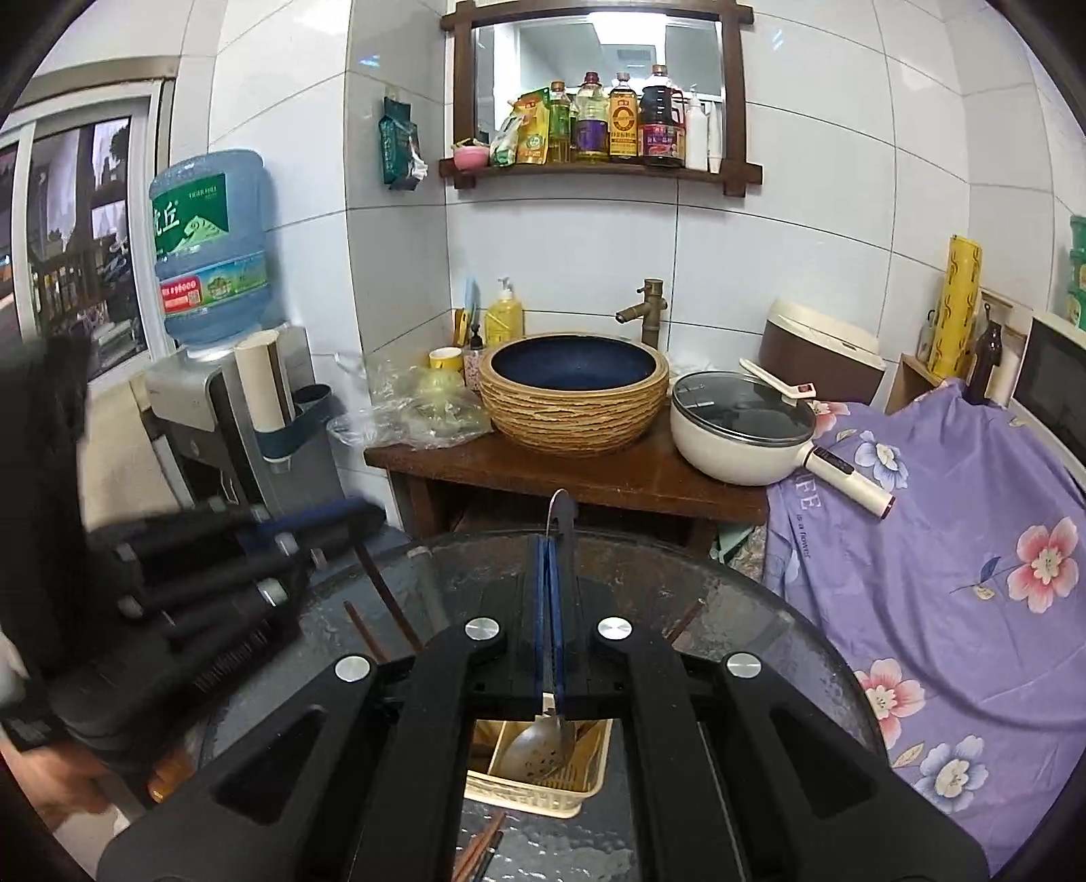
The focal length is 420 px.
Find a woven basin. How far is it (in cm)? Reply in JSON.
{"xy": [560, 393], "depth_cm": 69.3}
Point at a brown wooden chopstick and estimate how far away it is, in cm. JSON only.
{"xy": [356, 620], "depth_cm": 46.6}
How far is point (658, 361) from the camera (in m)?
0.825
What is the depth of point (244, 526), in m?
0.130
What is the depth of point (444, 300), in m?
1.086
